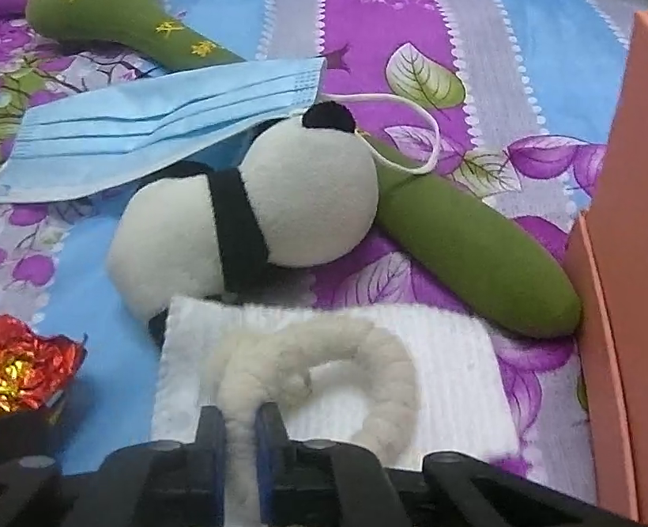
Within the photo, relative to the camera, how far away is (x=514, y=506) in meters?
0.09

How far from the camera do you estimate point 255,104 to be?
0.823 ft

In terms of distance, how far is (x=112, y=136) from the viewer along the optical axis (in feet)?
0.92

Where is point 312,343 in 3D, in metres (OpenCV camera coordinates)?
(-0.003, 0.024, 0.174)

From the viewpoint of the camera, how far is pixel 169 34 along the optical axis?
332mm

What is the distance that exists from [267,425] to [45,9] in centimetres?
38.9

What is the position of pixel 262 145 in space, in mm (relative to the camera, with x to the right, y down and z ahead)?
(-21, -43, 208)

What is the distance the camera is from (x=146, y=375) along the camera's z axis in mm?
214

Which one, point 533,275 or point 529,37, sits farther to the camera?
point 529,37

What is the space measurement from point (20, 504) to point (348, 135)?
16.3 cm

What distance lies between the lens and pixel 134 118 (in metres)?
0.28

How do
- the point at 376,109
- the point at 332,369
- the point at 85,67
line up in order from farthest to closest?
the point at 85,67 → the point at 376,109 → the point at 332,369

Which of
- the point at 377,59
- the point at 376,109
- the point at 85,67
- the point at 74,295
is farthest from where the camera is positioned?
the point at 85,67

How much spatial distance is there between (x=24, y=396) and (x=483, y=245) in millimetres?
175

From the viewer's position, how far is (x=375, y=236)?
24.9cm

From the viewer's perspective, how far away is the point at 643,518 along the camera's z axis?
138 millimetres

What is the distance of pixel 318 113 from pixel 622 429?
0.15 m

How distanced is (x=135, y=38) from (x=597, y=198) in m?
0.29

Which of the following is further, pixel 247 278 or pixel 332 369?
pixel 247 278

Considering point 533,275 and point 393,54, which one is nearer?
point 533,275

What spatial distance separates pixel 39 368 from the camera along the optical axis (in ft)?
0.60

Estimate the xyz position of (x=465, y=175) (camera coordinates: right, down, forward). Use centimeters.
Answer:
(6.6, -4.1, 26.6)
